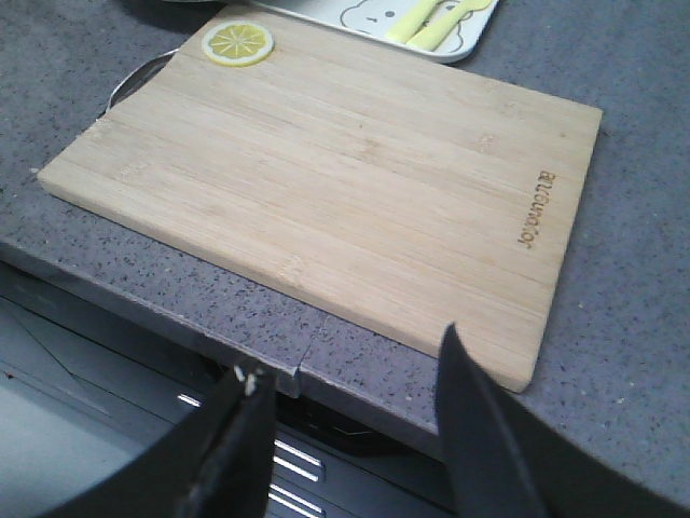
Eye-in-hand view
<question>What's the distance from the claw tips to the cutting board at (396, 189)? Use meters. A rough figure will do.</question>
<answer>0.24 meters</answer>
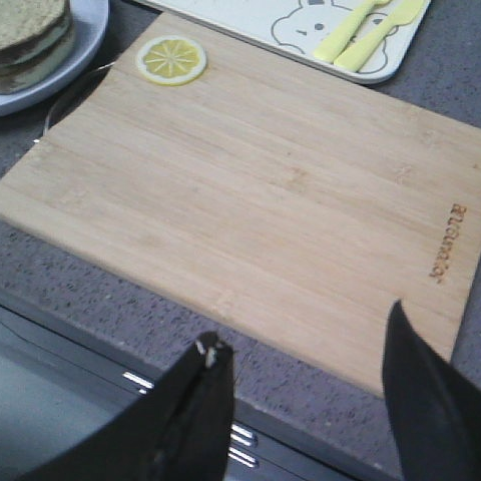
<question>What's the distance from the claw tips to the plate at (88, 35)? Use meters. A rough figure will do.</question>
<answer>0.41 meters</answer>
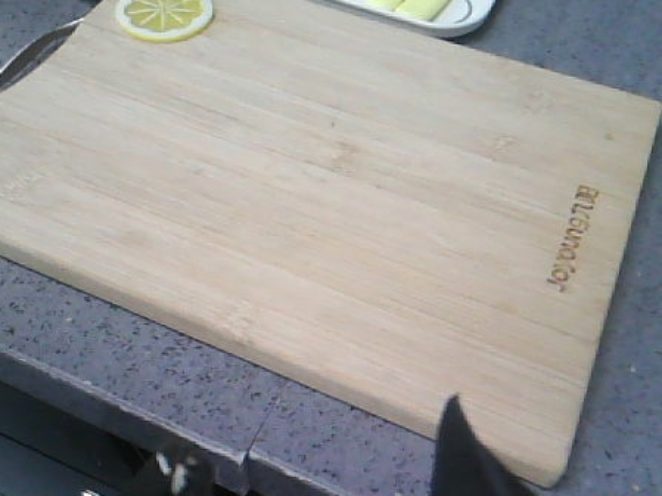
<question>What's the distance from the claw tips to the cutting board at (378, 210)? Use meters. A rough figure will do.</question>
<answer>0.24 meters</answer>
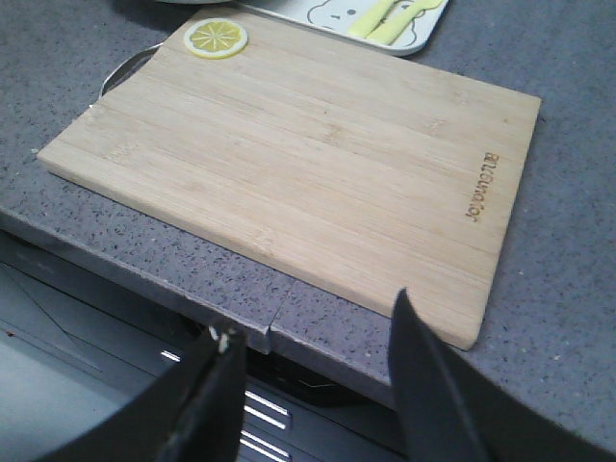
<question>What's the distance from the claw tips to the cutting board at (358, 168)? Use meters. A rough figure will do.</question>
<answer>0.24 meters</answer>
